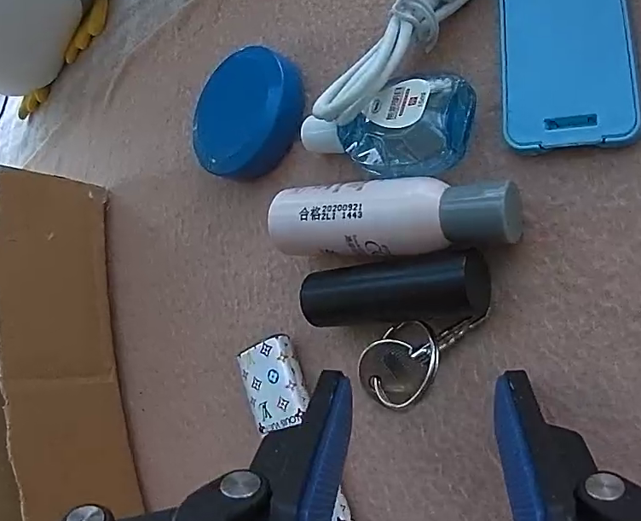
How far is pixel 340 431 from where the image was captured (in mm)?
105

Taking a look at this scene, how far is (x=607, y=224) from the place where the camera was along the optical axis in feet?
0.361

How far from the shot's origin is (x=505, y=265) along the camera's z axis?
0.414 feet

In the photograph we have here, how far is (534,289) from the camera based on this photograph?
0.121m

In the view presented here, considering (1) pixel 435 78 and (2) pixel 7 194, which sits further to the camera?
(2) pixel 7 194

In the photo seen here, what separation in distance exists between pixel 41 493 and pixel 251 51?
0.193 m

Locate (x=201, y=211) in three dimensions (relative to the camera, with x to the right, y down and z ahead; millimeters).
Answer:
(-48, -19, 208)

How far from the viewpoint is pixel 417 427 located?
0.138m

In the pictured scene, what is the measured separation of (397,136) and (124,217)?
168mm

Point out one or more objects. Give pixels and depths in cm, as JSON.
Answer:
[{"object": "open brown cardboard box", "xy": [36, 332], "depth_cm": 20.6}]

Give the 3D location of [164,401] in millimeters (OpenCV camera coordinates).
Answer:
(-69, 60, 216)

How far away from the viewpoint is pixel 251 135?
0.573 ft

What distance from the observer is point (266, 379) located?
162mm

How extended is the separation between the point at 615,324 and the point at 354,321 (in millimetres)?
68

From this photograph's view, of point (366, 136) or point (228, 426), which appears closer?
point (366, 136)

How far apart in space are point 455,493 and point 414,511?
0.049ft

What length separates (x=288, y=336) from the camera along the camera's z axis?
0.560 ft

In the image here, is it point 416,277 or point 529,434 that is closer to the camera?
point 529,434
